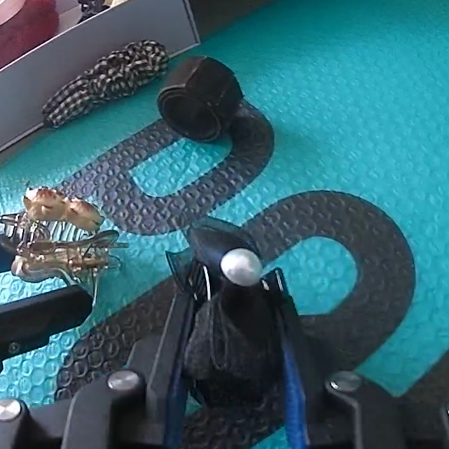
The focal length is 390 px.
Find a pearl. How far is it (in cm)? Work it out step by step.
Location: (240, 266)
Opposite edges: (232, 250), (251, 286)
Apparent size = sqrt((251 - 232)^2 + (286 - 250)^2) = 41 px
Physical size: about 1.1 cm
Depth = focal length * physical size / apparent size = 390 * 1.1 / 41 = 10.5 cm
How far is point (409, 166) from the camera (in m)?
0.18
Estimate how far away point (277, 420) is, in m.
0.13
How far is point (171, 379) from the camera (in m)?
0.08
